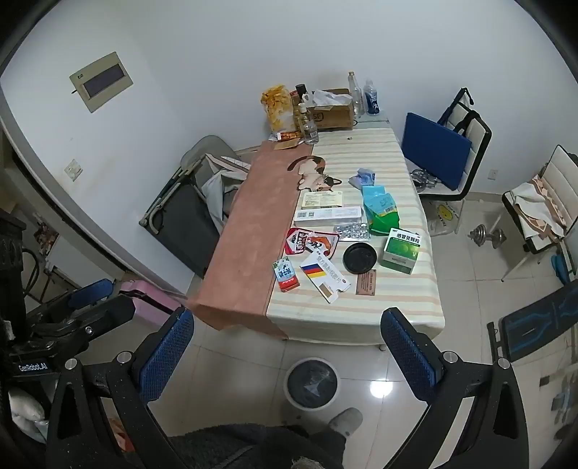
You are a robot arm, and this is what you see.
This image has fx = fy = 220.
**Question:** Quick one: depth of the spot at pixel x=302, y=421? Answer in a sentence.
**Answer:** From the viewpoint of this photo, the spot at pixel x=302, y=421 is 91.1 centimeters away.

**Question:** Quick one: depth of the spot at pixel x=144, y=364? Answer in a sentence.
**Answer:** From the viewpoint of this photo, the spot at pixel x=144, y=364 is 6.4 centimeters away.

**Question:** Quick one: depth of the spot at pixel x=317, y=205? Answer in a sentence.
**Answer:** From the viewpoint of this photo, the spot at pixel x=317, y=205 is 75.6 centimeters away.

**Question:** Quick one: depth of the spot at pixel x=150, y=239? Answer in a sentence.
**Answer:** From the viewpoint of this photo, the spot at pixel x=150, y=239 is 124.1 centimeters away.

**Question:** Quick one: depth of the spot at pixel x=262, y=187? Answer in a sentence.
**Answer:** From the viewpoint of this photo, the spot at pixel x=262, y=187 is 90.7 centimeters away.

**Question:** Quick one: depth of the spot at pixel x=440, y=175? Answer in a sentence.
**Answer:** From the viewpoint of this photo, the spot at pixel x=440, y=175 is 99.5 centimeters away.

